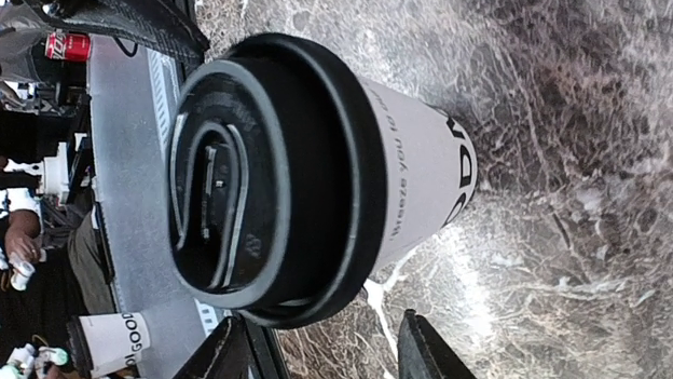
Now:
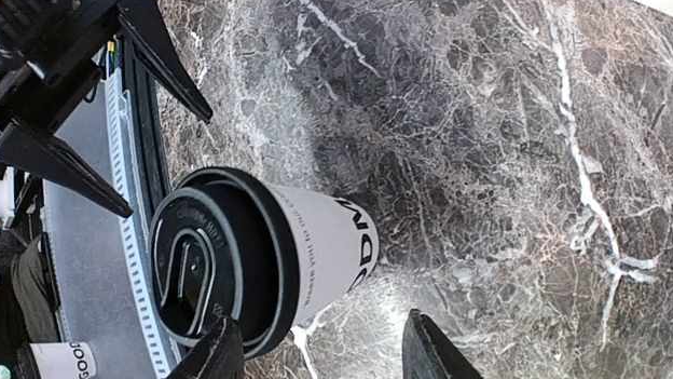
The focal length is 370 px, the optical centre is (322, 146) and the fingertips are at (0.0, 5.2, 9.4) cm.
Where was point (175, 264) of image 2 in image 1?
[196, 182]
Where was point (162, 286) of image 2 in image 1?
[180, 220]
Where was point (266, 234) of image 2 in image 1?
[334, 120]
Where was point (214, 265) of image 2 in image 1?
[246, 171]
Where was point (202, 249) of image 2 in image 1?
[229, 151]
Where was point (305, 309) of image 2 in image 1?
[393, 242]
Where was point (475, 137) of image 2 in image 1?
[589, 16]
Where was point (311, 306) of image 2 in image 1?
[400, 237]
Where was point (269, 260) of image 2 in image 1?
[336, 159]
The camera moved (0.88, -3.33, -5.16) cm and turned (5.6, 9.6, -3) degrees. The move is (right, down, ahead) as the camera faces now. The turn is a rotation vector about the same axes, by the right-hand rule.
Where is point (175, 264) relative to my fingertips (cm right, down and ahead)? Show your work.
Match in image 1: (196, 182)
Lens distortion: too large to triangulate
Depth ~ 15.0 cm
Right of the camera ~ -6.5 cm
Down from the camera ~ 5.2 cm
Offset = (right, down, depth) - fingertips = (-6.5, 5.2, 15.0) - (0.0, 5.2, 9.4) = (-6.5, 0.0, 5.6) cm
If I closed now, would that point be between the fingertips? no
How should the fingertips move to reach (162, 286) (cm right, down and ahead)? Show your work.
Match in image 1: (180, 220)
Lens distortion: too large to triangulate
Depth ~ 15.1 cm
Right of the camera ~ -7.4 cm
Down from the camera ~ 6.4 cm
Offset = (right, down, depth) - fingertips = (-7.4, 6.4, 15.1) - (0.0, 5.2, 9.4) = (-7.4, 1.2, 5.7) cm
If I closed now, would that point be between the fingertips? no
